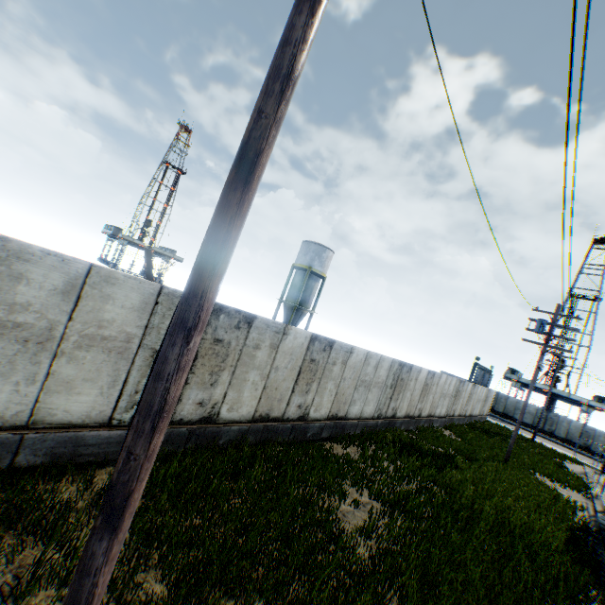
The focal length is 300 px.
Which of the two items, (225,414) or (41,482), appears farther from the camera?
(225,414)

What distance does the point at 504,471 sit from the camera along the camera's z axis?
14.8m

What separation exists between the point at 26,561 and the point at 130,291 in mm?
3976

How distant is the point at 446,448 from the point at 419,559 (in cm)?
1127

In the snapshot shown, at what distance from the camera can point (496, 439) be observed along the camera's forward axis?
23.8 meters

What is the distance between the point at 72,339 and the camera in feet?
17.0

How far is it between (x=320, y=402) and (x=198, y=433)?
463 cm

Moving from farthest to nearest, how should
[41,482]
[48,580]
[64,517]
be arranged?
[41,482] → [64,517] → [48,580]

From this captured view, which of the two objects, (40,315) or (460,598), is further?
(460,598)

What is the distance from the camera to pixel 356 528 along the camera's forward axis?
6402 mm

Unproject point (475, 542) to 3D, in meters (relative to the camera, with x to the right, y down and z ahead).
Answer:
(4.35, 6.01, 7.59)

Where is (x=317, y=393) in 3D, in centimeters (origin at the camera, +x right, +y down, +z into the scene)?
(51, 316, 1047)

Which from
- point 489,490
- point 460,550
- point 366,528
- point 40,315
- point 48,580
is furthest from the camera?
point 489,490

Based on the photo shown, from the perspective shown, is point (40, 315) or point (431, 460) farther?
point (431, 460)

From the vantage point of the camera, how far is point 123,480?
1869 mm

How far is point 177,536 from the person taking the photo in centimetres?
462

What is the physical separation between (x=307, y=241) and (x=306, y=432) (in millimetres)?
27449

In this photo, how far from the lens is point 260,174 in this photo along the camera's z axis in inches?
79.9

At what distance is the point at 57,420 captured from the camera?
5.30 meters

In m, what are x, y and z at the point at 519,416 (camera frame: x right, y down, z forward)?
(12.41, 6.51, 17.30)

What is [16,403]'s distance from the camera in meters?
4.86

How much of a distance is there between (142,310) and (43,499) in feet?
10.7

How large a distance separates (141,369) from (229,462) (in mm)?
3061
